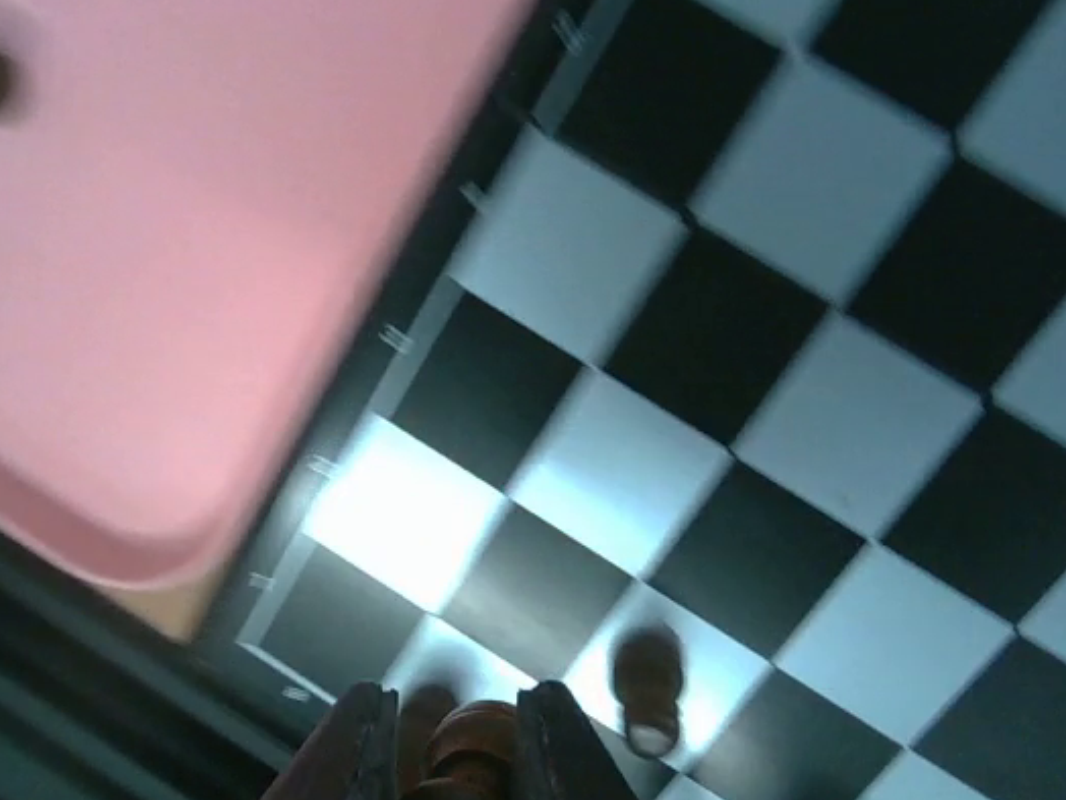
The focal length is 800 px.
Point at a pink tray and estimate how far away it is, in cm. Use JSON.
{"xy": [100, 351], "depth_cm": 19.0}
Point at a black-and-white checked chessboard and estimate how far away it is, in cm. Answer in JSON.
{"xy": [747, 377], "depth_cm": 15.0}
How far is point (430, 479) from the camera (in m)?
0.167
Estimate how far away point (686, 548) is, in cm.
15.9
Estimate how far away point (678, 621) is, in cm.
16.3
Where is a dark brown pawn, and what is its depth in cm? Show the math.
Position in the image: (647, 660)
Edges: (615, 692), (680, 692)
Span in pixels = 680 - 615 = 65 px
Actual span ≈ 1.2 cm
Distance from the camera = focal length * actual span / span in pixels = 800 * 1.2 / 65 = 14.8 cm
